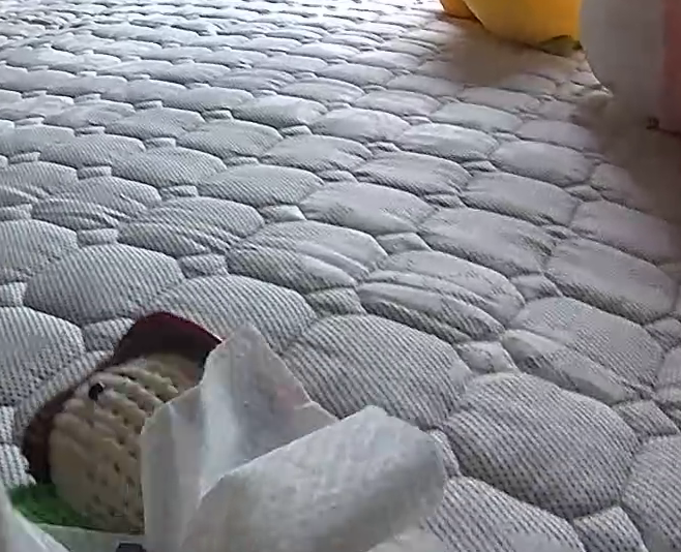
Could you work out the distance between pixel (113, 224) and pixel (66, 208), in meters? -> 0.037 m
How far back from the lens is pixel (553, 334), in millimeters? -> 330 mm
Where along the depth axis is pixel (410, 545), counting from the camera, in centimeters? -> 22.2 cm
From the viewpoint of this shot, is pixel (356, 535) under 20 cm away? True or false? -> True
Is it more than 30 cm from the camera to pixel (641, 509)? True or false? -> False
